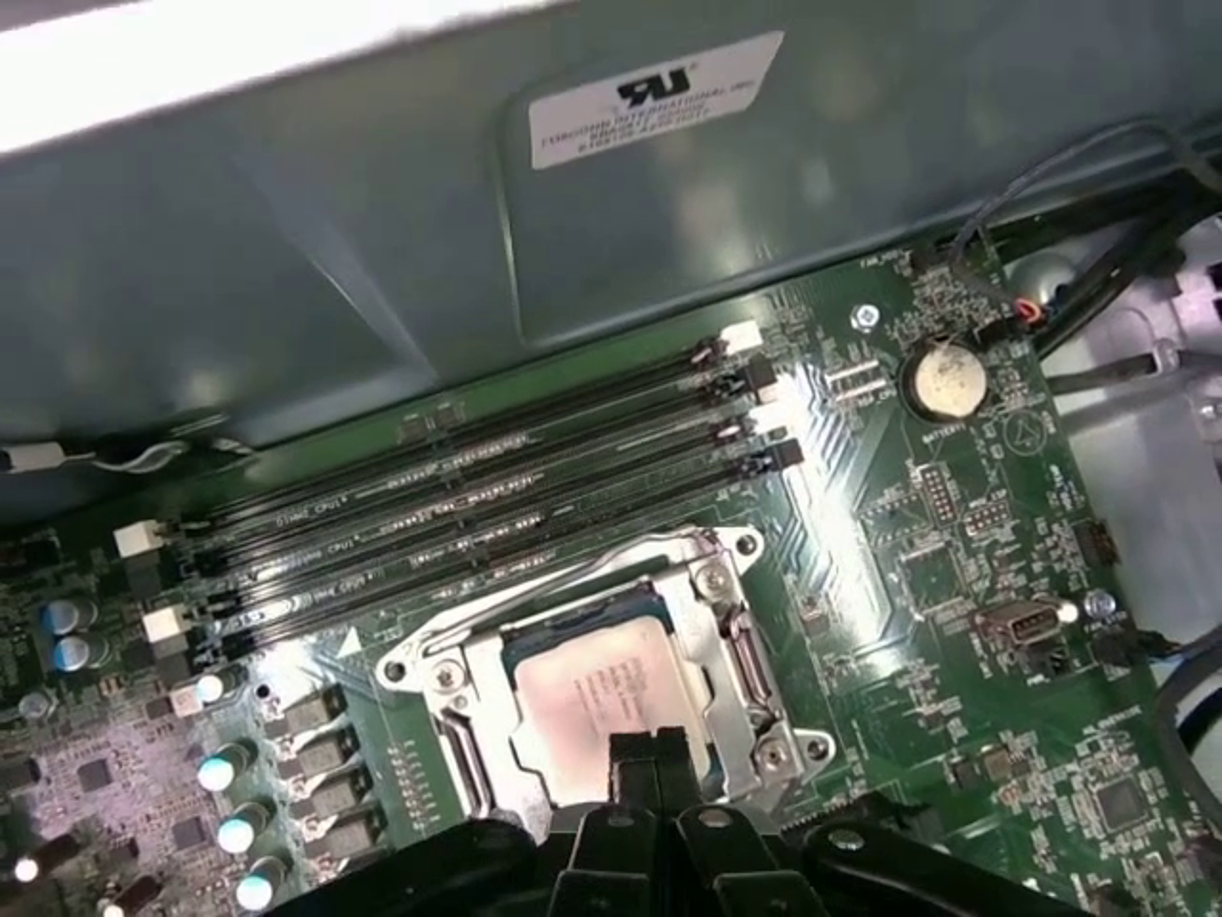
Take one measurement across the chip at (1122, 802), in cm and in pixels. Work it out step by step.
Physical span ≈ 1.3 cm
Endpoints: (1100, 813), (1142, 794)
Span in the image = √((1142 - 1100)² + (813 - 794)²) = 46 px
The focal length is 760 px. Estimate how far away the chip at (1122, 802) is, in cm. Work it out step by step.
Depth = focal length × physical span / span in the image = 760 × 1.3 / 46 = 21.5 cm
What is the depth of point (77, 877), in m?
0.178
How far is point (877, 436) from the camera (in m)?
0.203
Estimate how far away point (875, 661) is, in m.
0.198
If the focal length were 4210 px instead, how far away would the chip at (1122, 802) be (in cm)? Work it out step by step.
Depth = focal length × physical span / span in the image = 4210 × 1.3 / 46 = 119.0 cm
